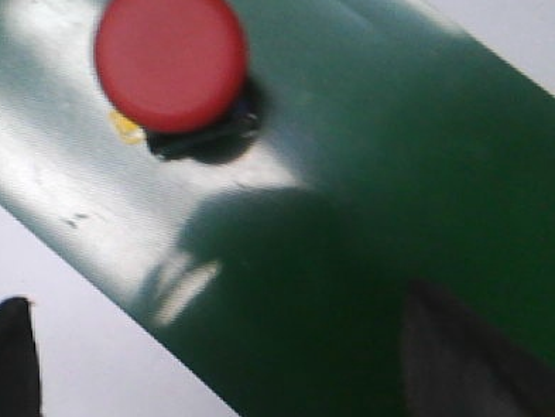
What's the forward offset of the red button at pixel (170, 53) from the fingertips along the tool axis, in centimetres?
7.3
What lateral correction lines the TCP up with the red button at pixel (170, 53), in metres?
left: 0.014
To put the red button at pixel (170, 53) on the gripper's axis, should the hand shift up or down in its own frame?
up
